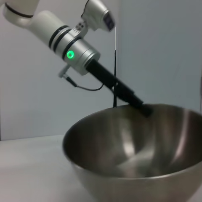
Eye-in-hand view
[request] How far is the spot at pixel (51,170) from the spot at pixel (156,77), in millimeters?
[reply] Roughly 435 mm in a straight line.
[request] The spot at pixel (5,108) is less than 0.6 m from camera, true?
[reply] No
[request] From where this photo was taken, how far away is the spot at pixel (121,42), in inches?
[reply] Close to 37.8 in.
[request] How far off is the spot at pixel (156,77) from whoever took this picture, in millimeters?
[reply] That's 803 mm.
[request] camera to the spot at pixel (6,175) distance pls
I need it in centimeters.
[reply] I'd estimate 53.1 cm.
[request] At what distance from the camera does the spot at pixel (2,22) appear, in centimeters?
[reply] Maybe 77.8 cm.
